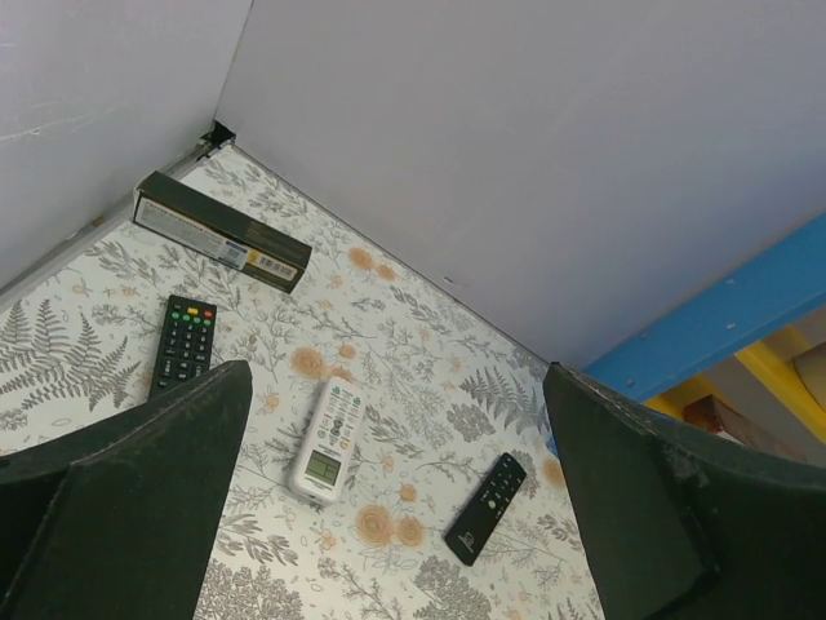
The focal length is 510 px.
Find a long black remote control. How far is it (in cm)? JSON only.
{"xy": [185, 349], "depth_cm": 46.7}
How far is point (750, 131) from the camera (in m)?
0.554
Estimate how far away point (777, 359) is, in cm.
54.6
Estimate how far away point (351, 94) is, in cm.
64.3
